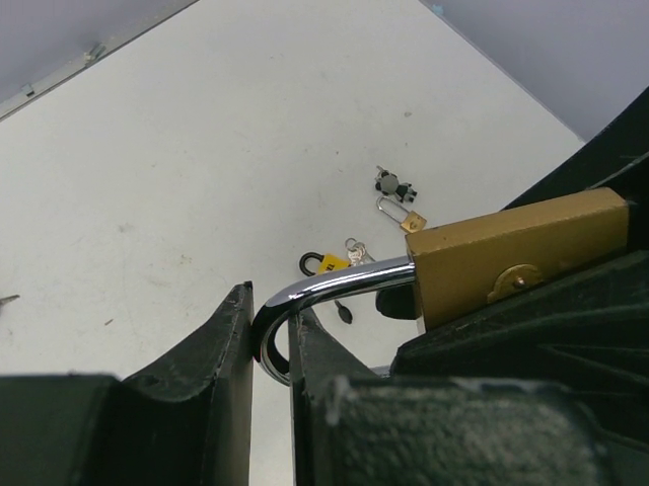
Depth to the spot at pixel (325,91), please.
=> 686 mm
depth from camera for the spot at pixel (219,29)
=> 704 mm
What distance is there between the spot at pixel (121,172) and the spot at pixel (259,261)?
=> 239 mm
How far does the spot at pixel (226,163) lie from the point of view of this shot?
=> 631 mm
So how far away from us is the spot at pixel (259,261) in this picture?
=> 592 mm
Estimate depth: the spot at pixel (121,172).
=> 609 mm
